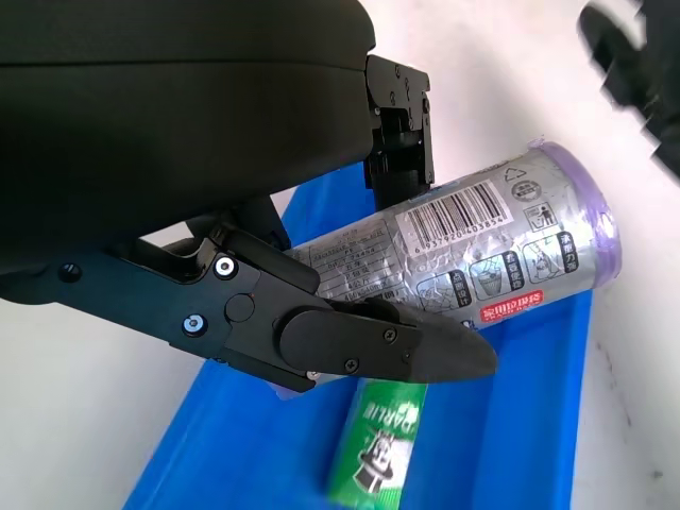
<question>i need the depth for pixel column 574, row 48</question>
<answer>38 cm</answer>
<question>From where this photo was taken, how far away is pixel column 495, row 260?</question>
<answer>11 cm</answer>
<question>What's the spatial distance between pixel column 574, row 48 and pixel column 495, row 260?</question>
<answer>38 cm</answer>
